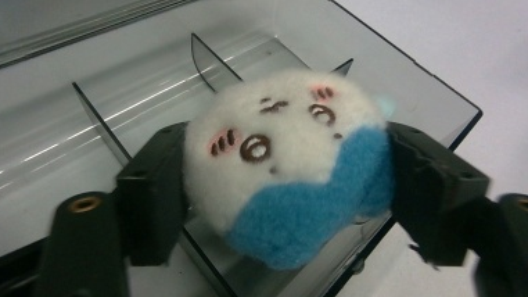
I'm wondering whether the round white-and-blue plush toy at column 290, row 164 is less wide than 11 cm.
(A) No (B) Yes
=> B
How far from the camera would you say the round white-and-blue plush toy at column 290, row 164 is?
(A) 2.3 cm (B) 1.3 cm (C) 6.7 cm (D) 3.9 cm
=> C
